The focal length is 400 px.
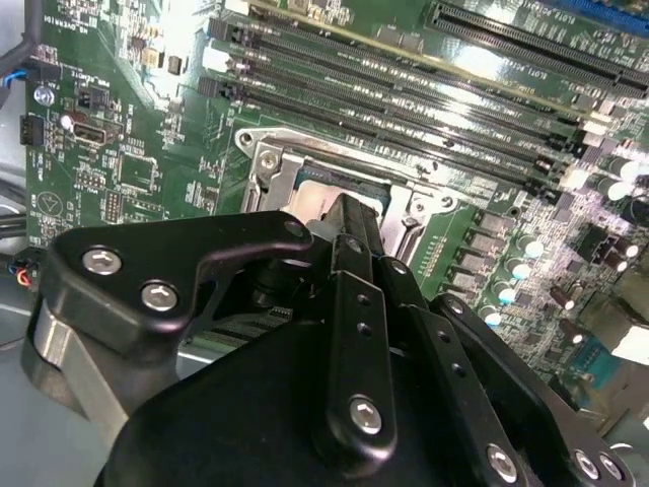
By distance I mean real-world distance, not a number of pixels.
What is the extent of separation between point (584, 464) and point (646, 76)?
0.149 m

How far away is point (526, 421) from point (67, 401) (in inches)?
3.85

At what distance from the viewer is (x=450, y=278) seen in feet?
0.650

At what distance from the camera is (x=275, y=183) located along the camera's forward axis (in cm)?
17.8

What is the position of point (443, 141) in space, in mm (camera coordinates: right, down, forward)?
(52, -43, 173)

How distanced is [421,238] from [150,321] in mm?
150

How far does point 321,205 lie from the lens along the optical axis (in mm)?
181

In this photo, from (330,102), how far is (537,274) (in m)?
0.132

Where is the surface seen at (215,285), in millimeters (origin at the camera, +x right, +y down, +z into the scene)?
(-25, 10, 93)

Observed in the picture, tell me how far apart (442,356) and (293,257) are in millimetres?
45

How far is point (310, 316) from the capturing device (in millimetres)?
99

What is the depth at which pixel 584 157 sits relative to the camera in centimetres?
15.6

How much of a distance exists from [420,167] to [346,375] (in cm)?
12.9

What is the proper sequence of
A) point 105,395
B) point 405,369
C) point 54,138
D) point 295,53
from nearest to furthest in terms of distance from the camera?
point 105,395, point 405,369, point 295,53, point 54,138

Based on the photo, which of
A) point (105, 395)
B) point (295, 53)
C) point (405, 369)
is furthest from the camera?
point (295, 53)

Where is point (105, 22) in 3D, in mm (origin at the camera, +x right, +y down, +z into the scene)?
(-88, -88, 161)

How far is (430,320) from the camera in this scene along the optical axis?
0.098m

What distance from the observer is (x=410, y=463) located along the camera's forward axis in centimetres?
6.6

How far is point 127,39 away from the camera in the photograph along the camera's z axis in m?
0.163

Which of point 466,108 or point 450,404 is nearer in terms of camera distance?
point 450,404

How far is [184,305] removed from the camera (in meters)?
0.071

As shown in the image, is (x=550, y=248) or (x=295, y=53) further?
(x=550, y=248)

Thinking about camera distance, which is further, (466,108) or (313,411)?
(466,108)
